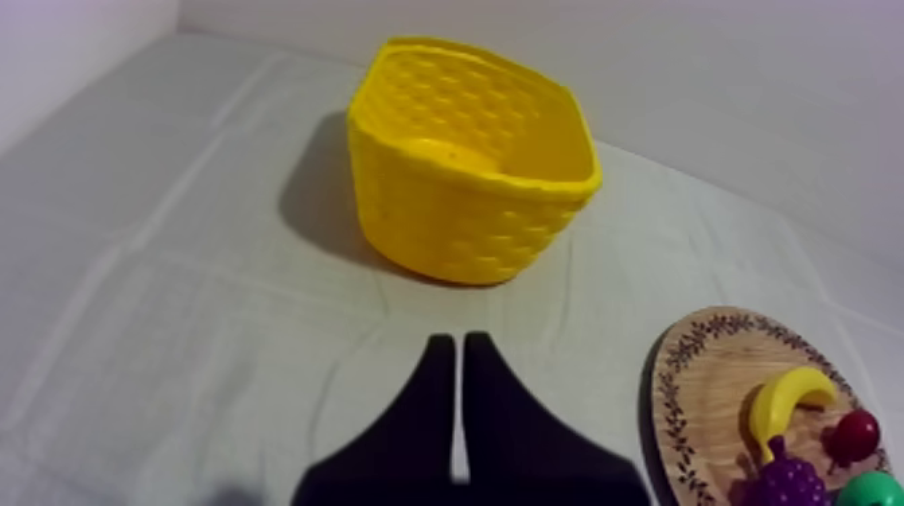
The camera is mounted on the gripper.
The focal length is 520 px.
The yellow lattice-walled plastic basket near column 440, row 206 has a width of 17.4 centimeters.
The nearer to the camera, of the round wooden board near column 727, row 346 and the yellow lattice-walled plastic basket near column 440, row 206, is the yellow lattice-walled plastic basket.
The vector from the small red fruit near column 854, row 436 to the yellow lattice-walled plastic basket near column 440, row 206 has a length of 43.0 centimeters.
